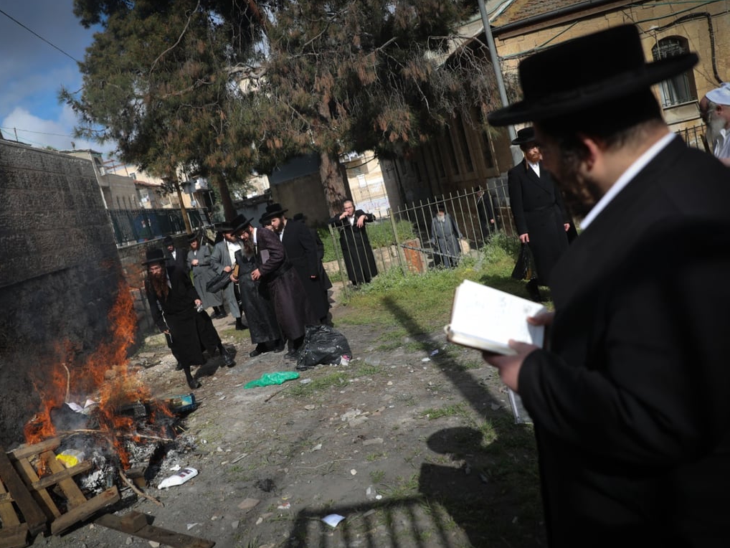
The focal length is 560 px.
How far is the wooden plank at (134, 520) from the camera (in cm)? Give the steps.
Opposite edges: (126, 528), (147, 515)
Real size ≈ 17.9 cm
Size in the image = √((147 - 126)² + (528 - 515)²) = 25 px
Distance = focal length · real size / size in the image = 560 · 17.9 / 25 = 401.0 cm
